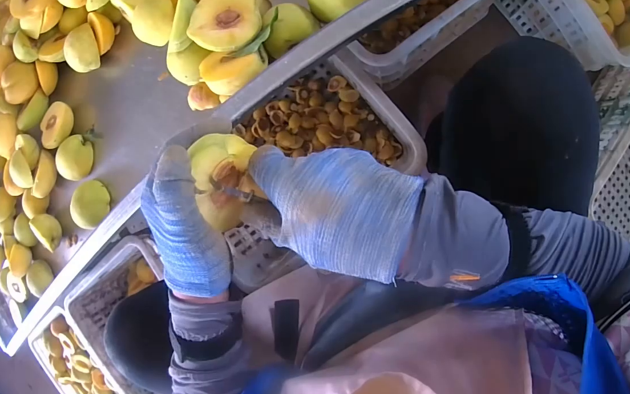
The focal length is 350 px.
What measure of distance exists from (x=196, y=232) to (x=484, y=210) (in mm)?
194

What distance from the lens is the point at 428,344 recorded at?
9.01 inches

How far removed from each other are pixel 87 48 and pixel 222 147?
30.2cm

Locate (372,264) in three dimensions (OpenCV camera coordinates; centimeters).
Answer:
(3.6, 4.2, 21.4)

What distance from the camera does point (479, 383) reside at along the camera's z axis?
0.572ft

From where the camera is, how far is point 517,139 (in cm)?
25.2

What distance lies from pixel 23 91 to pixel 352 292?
55.6 centimetres

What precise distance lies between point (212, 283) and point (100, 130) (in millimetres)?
329

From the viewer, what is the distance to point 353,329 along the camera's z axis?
1.162ft

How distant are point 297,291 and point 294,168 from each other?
273 mm

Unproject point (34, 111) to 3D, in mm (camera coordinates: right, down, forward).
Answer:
(-421, -146, 396)

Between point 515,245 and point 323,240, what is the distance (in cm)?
13.3

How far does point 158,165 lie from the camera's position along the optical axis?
0.215 meters

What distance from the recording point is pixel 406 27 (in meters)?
0.564

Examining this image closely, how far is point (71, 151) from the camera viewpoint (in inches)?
15.69

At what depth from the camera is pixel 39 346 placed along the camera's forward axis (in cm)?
75.8

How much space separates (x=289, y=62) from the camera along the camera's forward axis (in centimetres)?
29.8

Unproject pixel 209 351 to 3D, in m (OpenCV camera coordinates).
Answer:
(-0.089, 0.129, 0.265)
